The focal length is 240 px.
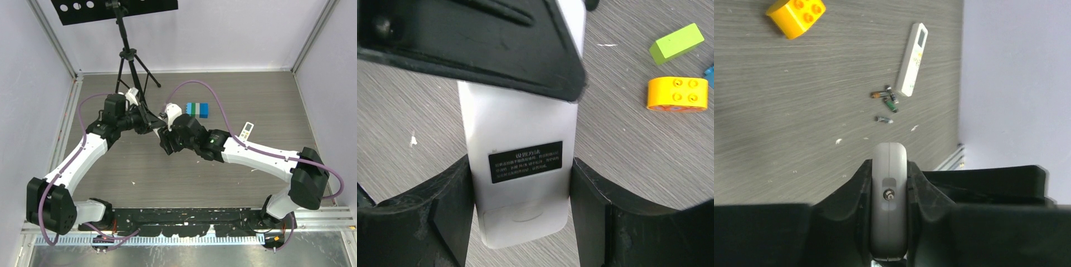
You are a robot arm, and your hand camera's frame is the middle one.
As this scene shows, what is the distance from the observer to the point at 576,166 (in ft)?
0.41

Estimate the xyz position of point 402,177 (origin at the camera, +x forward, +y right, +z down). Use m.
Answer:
(0.326, -0.185, 0.061)

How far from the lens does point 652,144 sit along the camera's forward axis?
304 millimetres

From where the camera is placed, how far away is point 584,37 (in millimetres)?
323

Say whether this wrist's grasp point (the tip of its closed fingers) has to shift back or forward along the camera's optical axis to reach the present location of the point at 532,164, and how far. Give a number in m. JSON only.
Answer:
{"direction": "back", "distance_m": 0.030}

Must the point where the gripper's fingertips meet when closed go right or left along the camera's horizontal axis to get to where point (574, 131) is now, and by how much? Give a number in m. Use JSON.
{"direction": "right", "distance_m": 0.027}

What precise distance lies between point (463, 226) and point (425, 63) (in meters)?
0.07

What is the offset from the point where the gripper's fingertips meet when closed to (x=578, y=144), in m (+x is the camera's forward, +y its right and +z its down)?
(0.162, 0.063, -0.003)

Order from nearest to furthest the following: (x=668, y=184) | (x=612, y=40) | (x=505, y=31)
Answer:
(x=505, y=31), (x=668, y=184), (x=612, y=40)

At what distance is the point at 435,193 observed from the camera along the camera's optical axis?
0.278 feet

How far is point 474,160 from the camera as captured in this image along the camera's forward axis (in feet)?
0.36

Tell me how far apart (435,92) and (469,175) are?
254 mm

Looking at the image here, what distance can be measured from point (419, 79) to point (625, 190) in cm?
33.2

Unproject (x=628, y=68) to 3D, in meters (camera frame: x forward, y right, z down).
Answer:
(0.315, 0.120, -0.084)

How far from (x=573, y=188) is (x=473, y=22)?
0.09 metres

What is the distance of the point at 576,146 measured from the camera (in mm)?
311

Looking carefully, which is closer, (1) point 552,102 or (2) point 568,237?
(1) point 552,102

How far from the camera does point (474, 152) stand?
4.27 inches

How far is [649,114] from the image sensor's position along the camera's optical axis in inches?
12.10

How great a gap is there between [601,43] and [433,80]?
235 mm

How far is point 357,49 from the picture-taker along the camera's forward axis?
59mm

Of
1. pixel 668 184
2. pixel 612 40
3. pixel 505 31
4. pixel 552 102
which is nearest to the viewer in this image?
pixel 505 31

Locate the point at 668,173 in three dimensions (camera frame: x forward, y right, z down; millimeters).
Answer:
(299, 162, 49)

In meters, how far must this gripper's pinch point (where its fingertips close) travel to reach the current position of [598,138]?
0.18

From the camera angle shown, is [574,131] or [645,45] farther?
[645,45]

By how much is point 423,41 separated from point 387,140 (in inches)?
12.52

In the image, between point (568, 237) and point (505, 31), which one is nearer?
point (505, 31)
